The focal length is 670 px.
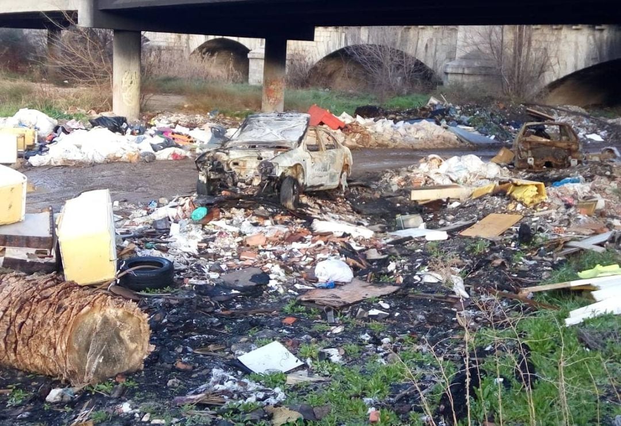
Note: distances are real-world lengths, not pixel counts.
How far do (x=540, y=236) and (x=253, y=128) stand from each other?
5.82 metres

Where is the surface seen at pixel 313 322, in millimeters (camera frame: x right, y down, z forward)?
(30, 1258, 7684)

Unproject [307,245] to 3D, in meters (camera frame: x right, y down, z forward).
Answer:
(-0.05, 0.51, 10.45)

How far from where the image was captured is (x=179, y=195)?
13688 mm

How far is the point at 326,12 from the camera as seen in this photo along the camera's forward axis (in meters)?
19.5

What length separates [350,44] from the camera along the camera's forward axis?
143ft

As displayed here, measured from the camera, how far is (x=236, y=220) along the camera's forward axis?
11266 millimetres

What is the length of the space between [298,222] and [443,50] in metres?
31.0

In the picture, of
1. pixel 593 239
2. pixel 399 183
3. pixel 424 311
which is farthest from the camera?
pixel 399 183

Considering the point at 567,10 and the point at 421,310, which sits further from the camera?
the point at 567,10

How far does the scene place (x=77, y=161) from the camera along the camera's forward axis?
56.6 ft

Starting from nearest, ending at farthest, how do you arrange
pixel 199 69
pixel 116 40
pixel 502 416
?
1. pixel 502 416
2. pixel 116 40
3. pixel 199 69

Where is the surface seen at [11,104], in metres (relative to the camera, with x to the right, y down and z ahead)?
(-10.16, -3.69, 22.77)

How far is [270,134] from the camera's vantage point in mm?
12828

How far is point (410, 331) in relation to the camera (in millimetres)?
7367

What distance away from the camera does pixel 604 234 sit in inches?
391

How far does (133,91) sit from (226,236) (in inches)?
549

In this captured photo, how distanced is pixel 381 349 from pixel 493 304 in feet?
4.47

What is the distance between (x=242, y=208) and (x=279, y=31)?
16.1 metres

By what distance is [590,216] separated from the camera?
1162 centimetres

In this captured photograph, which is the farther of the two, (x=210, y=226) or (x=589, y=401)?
(x=210, y=226)

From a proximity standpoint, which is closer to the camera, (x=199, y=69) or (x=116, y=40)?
(x=116, y=40)

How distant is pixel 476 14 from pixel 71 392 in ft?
53.8
